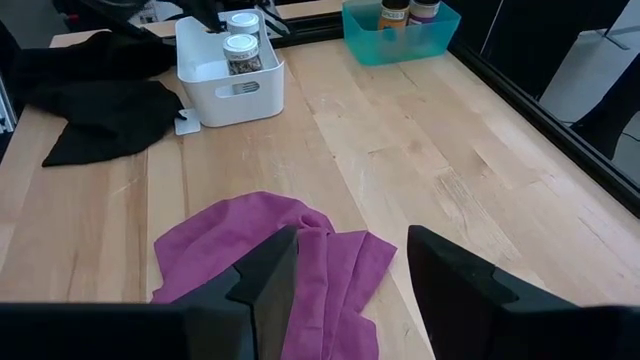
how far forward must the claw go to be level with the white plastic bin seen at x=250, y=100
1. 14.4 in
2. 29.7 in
1
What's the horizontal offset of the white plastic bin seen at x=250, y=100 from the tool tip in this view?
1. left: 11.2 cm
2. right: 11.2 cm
1
